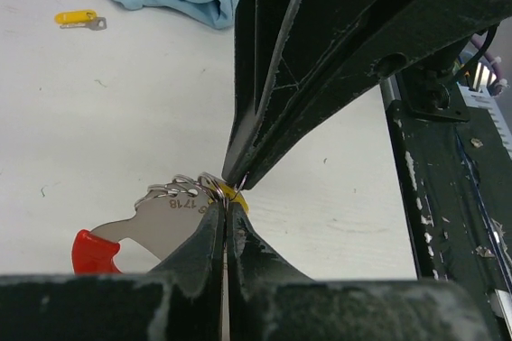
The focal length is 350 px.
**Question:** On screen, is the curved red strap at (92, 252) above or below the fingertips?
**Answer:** below

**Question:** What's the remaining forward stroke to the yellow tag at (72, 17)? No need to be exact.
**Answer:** approx. 328 mm

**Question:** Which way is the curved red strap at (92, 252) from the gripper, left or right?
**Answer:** left

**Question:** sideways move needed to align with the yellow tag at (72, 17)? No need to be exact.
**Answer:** left by 188 mm

